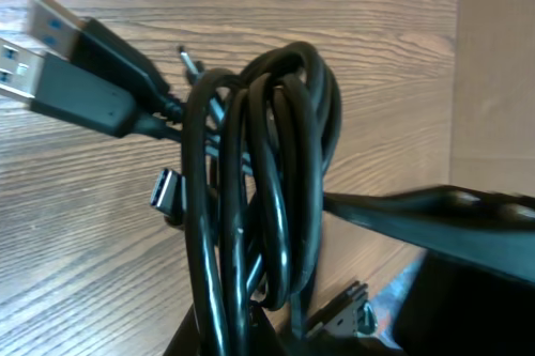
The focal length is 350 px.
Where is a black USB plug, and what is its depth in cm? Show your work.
Position in the image: (80, 39)
Opposite edges: (97, 75), (120, 38)
Span in the image = √((120 − 97)² + (75 − 38)²) = 44 px
Physical span ≈ 1.2 cm
Depth = focal length × physical span / span in the image = 350 × 1.2 / 44 = 9.5 cm
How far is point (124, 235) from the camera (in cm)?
28.3
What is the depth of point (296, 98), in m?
0.082
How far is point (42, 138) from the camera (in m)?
0.234
